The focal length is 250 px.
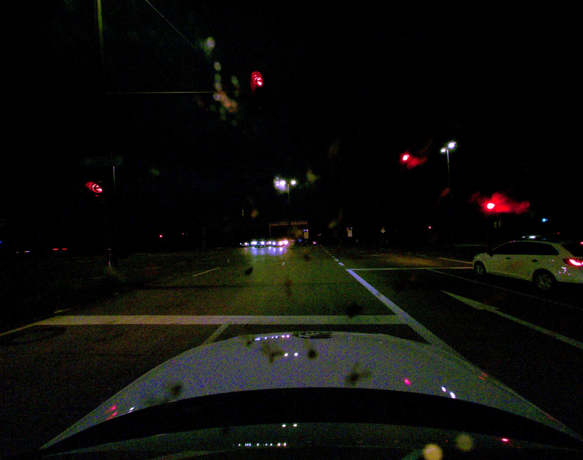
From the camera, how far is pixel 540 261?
6290 mm

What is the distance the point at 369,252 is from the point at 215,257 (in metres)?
15.0

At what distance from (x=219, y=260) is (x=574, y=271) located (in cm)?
1839

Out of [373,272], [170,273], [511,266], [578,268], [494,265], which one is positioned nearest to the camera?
[578,268]

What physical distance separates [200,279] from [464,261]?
14427 millimetres

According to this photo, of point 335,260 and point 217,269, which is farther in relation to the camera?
point 335,260

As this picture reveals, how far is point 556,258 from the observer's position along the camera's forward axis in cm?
588

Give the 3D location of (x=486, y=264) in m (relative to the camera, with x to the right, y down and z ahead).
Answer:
(6.94, 1.21, 8.28)

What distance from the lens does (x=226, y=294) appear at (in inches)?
275

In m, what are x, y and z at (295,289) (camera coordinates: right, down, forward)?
(0.15, 1.79, 7.44)

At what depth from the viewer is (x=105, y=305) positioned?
20.3 feet

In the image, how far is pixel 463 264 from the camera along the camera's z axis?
12771mm

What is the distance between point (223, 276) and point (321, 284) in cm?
447

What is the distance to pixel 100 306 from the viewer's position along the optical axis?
6157mm

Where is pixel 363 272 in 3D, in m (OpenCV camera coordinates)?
(3.13, 1.85, 10.46)

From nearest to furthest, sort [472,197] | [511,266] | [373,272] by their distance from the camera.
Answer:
[511,266] → [373,272] → [472,197]

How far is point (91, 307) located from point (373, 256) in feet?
57.5

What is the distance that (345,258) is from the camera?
60.7ft

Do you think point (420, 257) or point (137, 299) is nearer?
point (137, 299)

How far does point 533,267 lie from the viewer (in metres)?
6.47

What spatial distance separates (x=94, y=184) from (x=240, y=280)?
5372 millimetres

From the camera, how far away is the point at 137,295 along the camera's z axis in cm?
720

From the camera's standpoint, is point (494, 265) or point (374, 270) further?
point (374, 270)
